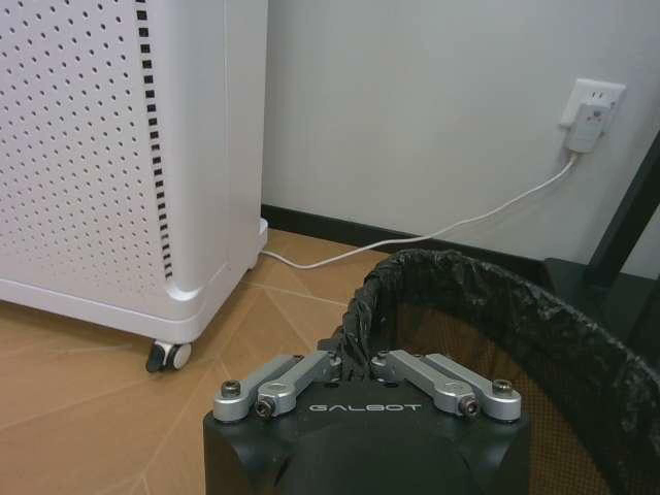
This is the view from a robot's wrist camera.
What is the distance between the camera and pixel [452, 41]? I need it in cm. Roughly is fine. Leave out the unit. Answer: 74
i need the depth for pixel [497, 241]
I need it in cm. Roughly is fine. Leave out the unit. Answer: 91
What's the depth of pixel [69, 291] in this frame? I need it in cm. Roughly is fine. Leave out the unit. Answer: 57
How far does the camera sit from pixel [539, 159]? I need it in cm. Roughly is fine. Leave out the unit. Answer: 80
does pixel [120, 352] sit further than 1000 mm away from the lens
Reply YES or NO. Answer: NO.
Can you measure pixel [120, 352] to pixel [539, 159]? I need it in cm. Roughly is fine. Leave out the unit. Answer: 83
